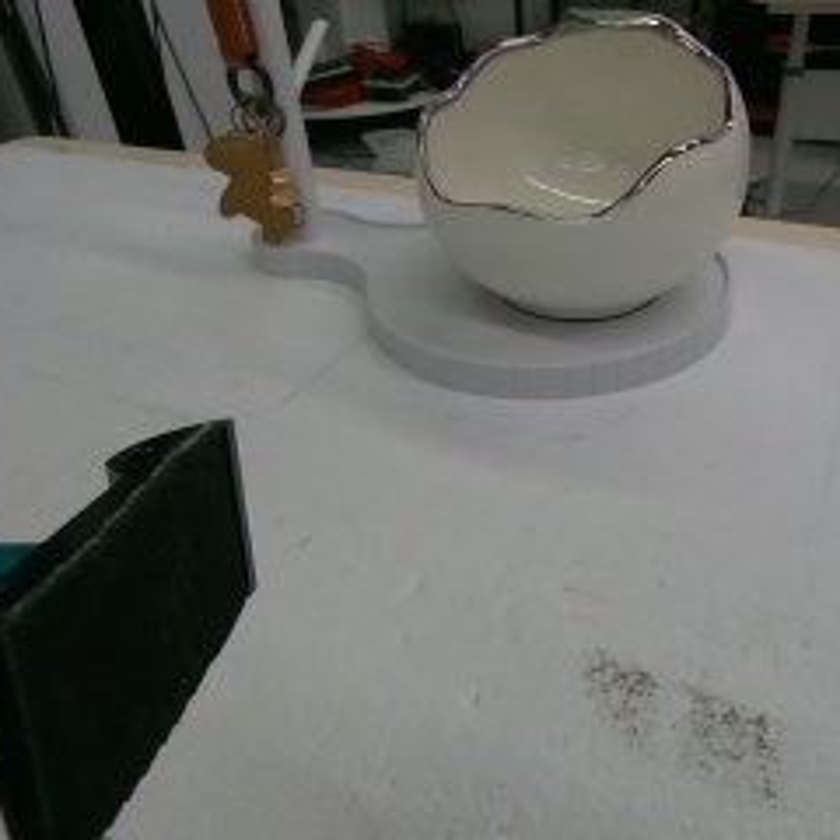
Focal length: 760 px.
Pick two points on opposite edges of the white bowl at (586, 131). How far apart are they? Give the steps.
Real span ≈ 12.2 cm
Opposite edges: (441, 240), (735, 93)
Span in pixels = √((735 − 441)² + (240 − 93)²) = 329 px
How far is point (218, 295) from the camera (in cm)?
38.2
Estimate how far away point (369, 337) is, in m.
0.34
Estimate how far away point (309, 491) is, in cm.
25.8
